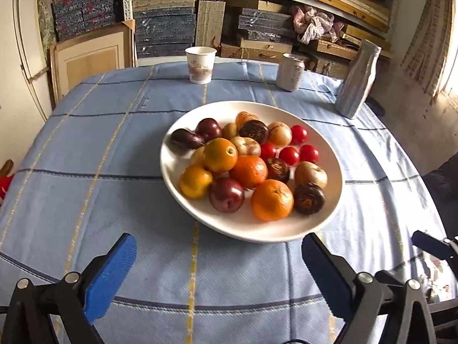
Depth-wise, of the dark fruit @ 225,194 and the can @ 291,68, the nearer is the dark fruit.
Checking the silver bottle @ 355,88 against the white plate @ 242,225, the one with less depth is the white plate.
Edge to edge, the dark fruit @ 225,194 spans 0.038 m.
